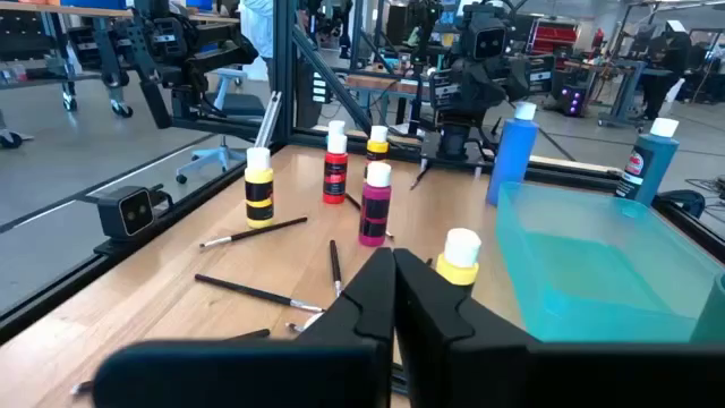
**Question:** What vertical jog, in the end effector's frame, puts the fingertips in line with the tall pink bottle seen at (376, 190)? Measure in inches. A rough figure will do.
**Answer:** down 3

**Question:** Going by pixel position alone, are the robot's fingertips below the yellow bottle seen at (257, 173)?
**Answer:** yes

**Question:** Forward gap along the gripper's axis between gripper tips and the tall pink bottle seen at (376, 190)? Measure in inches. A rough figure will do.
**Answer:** 12

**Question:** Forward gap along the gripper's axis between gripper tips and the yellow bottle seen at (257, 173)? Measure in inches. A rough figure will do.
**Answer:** 13

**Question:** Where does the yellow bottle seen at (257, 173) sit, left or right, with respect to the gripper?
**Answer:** left

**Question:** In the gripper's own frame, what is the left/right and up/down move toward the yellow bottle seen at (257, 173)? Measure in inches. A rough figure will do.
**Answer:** left 5 / down 3

